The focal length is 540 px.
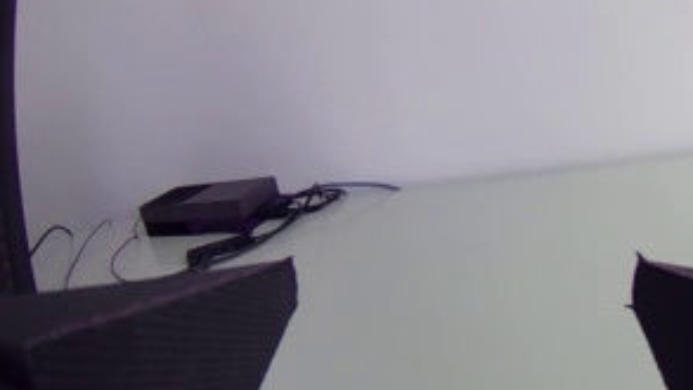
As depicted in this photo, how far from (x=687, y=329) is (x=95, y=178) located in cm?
126.3

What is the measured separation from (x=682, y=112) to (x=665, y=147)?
5.9cm

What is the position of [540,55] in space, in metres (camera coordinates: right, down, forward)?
(0.272, -0.197, 0.708)

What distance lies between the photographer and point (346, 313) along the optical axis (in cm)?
52.3

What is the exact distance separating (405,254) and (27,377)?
0.582 metres

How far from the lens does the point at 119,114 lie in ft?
3.474

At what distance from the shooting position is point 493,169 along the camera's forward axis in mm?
799

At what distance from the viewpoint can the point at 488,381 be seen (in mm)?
366

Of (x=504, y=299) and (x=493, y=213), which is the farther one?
(x=493, y=213)

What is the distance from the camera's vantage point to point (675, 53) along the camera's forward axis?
2.057 ft

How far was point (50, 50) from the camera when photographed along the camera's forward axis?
1.098 meters

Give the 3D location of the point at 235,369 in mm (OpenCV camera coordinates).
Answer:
(-20, 31, 90)

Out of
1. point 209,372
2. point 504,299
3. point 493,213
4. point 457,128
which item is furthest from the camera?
point 457,128

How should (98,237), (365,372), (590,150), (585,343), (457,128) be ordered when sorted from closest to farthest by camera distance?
1. (585,343)
2. (365,372)
3. (590,150)
4. (457,128)
5. (98,237)

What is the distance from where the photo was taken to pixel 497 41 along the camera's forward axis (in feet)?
2.380

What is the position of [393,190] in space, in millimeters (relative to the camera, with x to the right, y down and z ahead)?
(76, -8, 870)

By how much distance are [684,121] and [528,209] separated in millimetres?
280

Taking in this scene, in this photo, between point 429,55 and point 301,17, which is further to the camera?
point 301,17

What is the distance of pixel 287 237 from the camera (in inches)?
30.42

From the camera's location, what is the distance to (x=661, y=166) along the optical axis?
0.650 m

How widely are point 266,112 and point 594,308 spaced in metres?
0.660

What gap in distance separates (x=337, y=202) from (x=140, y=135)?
1.522 ft

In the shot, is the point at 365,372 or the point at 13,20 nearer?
the point at 365,372
